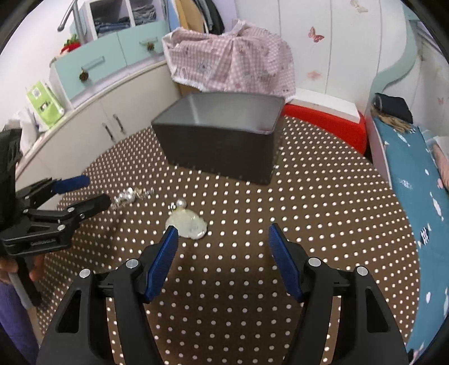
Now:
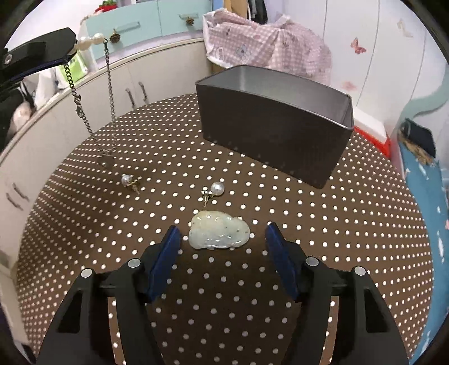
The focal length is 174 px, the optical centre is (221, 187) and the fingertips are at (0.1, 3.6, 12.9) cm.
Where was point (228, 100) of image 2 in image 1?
[179, 132]
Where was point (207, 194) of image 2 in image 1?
[174, 209]
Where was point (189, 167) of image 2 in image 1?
[160, 190]
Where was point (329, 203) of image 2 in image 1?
[276, 196]
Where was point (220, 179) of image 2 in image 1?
[182, 195]
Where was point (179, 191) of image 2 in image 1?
[153, 210]
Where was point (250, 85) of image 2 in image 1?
[200, 111]
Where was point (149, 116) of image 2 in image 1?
[125, 151]
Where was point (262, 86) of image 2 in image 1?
[210, 109]
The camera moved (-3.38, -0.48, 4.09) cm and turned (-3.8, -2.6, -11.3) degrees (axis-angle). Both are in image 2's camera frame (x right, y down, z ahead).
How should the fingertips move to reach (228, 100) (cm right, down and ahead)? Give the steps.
In image 1: (179, 132)
Lens distortion: too large to triangulate
Estimated depth ≈ 13.7 cm
Right of the camera ≈ 0.7 cm
Down from the camera ≈ -7.5 cm
Offset = (right, down, depth) - fingertips = (0.7, -7.5, 13.7) - (0.1, 3.6, 12.9) = (0.6, -11.1, 0.8) cm
Between the fingers? no
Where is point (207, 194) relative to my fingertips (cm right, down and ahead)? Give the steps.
In image 1: (174, 209)
Lens distortion: too large to triangulate
Estimated depth ≈ 14.2 cm
Right of the camera = (x - centre x) · depth / focal length = (207 - 221) · 14.2 / 174 = -1.1 cm
Down from the camera = (y - centre y) · depth / focal length = (194 - 187) · 14.2 / 174 = 0.6 cm
Offset = (right, down, depth) - fingertips = (-1.1, 0.6, 14.2) - (0.1, 3.6, 12.9) = (-1.2, -3.0, 1.3) cm
Between the fingers? no
